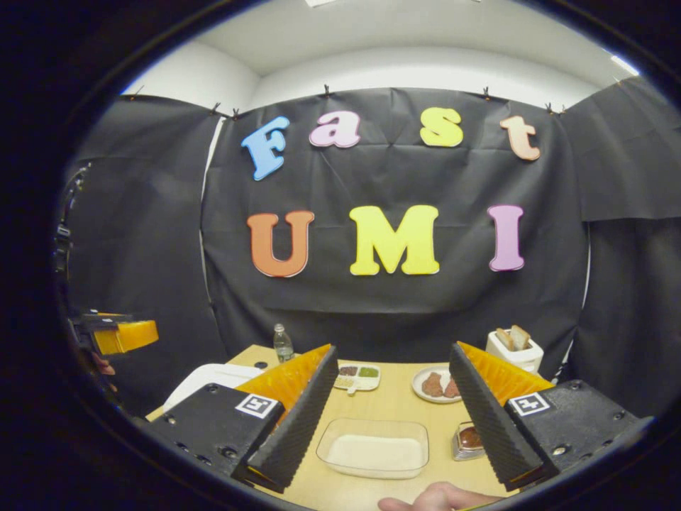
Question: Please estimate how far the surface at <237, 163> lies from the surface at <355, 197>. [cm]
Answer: Roughly 61.6 centimetres in a straight line.

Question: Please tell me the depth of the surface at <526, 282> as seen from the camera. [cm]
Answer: Looks like 70.8 centimetres.

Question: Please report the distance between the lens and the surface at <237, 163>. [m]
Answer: 0.934 metres, roughly.

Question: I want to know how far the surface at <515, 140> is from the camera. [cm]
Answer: Estimated at 69.7 centimetres.

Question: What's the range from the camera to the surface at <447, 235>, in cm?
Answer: The depth is 82.1 centimetres.

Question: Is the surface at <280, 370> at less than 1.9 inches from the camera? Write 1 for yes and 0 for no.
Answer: 0

